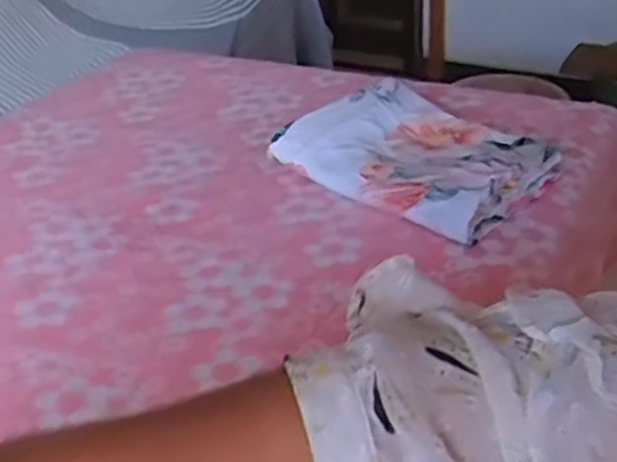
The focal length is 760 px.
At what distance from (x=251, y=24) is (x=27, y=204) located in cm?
111.8

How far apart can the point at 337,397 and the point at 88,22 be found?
1.586m

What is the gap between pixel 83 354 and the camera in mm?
509

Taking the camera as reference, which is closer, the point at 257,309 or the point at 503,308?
the point at 503,308

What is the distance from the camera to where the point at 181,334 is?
1.702 ft

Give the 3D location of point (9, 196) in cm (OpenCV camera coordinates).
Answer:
(-27.2, -3.2, 70.4)

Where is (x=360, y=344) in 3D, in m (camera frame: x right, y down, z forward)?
(0.023, 0.050, 0.334)

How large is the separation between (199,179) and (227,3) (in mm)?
1121

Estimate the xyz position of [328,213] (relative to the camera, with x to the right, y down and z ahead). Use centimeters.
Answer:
(1.7, -1.5, 63.8)

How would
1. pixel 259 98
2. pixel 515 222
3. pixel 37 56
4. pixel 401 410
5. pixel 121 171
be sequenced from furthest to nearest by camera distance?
pixel 37 56 > pixel 259 98 > pixel 121 171 > pixel 515 222 > pixel 401 410

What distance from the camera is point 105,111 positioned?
841 mm

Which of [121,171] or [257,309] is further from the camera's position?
[121,171]

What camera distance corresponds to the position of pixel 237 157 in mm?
740

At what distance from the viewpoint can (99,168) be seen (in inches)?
28.80

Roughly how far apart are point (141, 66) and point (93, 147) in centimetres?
19.8

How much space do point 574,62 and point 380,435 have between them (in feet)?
8.079

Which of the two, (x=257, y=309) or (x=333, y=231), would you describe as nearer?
(x=257, y=309)

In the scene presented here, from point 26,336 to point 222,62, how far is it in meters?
0.516

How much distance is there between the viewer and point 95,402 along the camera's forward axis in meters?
0.467

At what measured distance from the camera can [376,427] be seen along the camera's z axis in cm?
30.8

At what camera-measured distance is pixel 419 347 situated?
0.333 metres

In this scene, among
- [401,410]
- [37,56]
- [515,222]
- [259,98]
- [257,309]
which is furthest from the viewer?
[37,56]

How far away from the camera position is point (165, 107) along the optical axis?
0.850 metres
